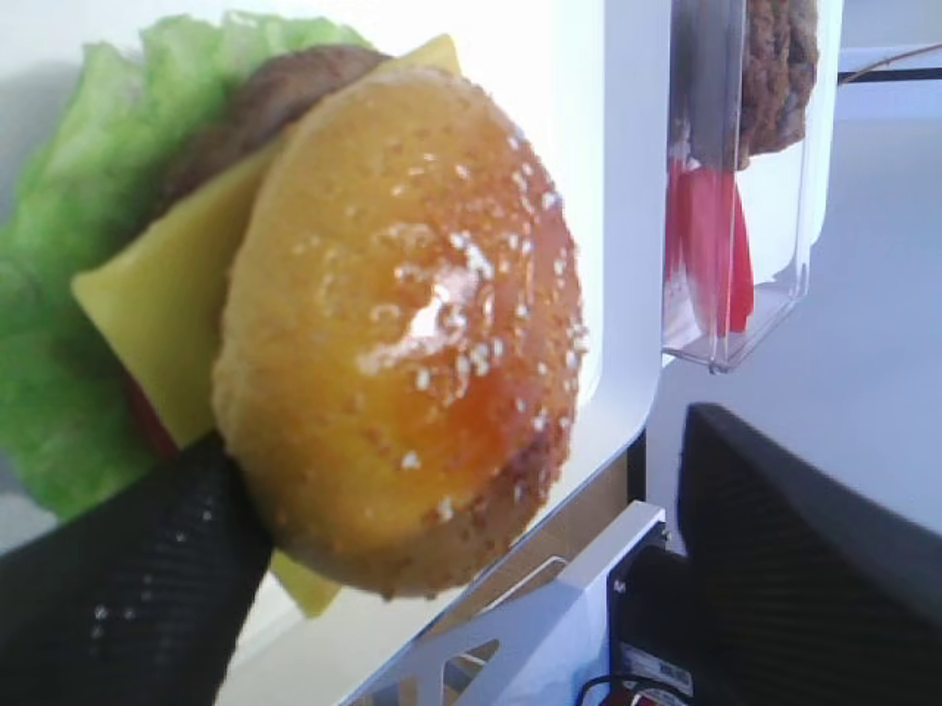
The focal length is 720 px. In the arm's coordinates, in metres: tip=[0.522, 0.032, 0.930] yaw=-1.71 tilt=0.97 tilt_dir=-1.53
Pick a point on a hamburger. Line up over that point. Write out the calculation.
Hamburger: pixel (399, 325)
Where the gripper would land: (478, 485)
Error right in the picture ~ -0.023 m
Error up in the picture ~ 0.032 m
Picture right, in the arm's axes = (cos(yaw), sin(yaw)) = (cos(-1.71), sin(-1.71)) = (-0.139, -0.990)
Picture up, in the arm's axes = (-sin(yaw), cos(yaw)) = (0.990, -0.139)
Move = error right * picture right + error up * picture up = -0.023 * (-0.139, -0.990) + 0.032 * (0.990, -0.139) = (0.035, 0.018) m
New position = tip + move = (0.522, 0.032) + (0.035, 0.018) = (0.557, 0.050) m
Length of the move = sqrt(0.035**2 + 0.018**2) = 0.039 m
Lined up before moving (within 0.02 m)? 0.039 >= 0.02, so no
